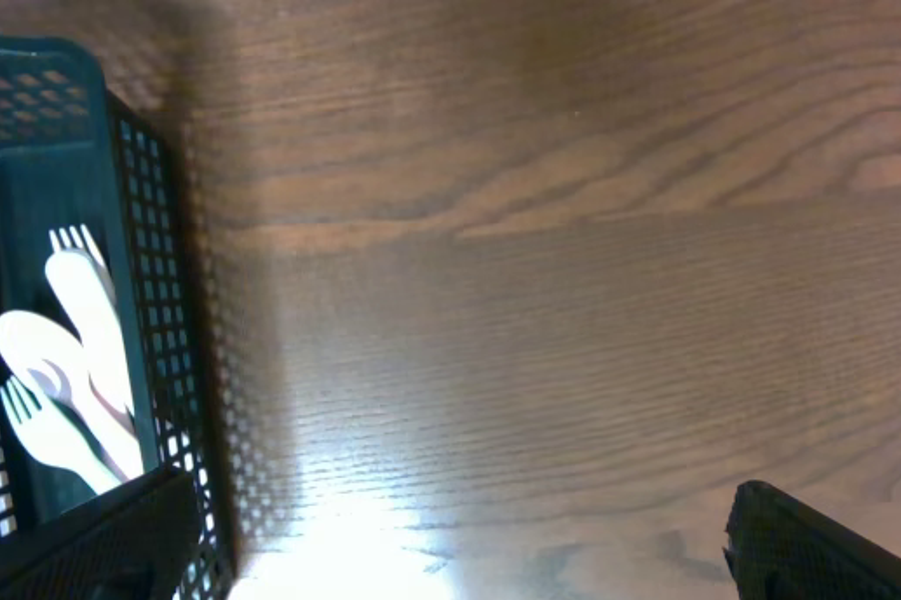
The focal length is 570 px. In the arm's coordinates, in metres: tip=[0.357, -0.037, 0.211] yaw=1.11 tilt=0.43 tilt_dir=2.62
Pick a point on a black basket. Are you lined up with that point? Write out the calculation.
Black basket: at (35, 157)
Spot straight below the gripper: (450, 373)
Error right in the image ≈ -0.226 m
Error up in the image ≈ 0.117 m
Image right, in the arm's axes = (cos(yaw), sin(yaw)) = (cos(1.11), sin(1.11)) = (0.445, 0.896)
Image up, in the arm's axes = (-sin(yaw), cos(yaw)) = (-0.896, 0.445)
Move = error right × image right + error up × image up = -0.226 × (0.445, 0.896) + 0.117 × (-0.896, 0.445) = (-0.205, -0.150) m
Goal = tip + move = (0.357, -0.037) + (-0.205, -0.150) = (0.152, -0.187) m
Length of the move = √((-0.205)² + (-0.150)²) = 0.254 m
Lined up (within 0.02 m)? 0.254 ≥ 0.02, so no
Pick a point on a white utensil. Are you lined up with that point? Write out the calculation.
White utensil: at (51, 438)
Spot straight below the gripper: (450, 373)
Error right in the image ≈ -0.203 m
Error up in the image ≈ -0.030 m
Image right, in the arm's axes = (cos(yaw), sin(yaw)) = (cos(1.11), sin(1.11)) = (0.445, 0.896)
Image up, in the arm's axes = (-sin(yaw), cos(yaw)) = (-0.896, 0.445)
Move = error right × image right + error up × image up = -0.203 × (0.445, 0.896) + (-0.030) × (-0.896, 0.445) = (-0.063, -0.195) m
Goal = tip + move = (0.357, -0.037) + (-0.063, -0.195) = (0.294, -0.232) m
Length of the move = √((-0.063)² + (-0.195)²) = 0.205 m
Lined up (within 0.02 m)? 0.205 ≥ 0.02, so no
